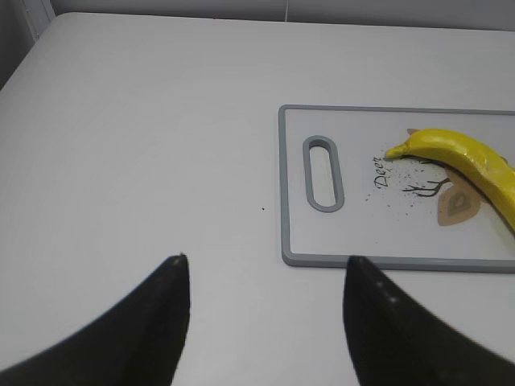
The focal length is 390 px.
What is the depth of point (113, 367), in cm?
6.5
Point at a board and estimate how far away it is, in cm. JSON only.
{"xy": [408, 213], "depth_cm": 41.0}
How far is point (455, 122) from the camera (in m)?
0.502
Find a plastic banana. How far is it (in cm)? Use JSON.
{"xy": [451, 148], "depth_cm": 43.3}
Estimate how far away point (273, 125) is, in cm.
49.6
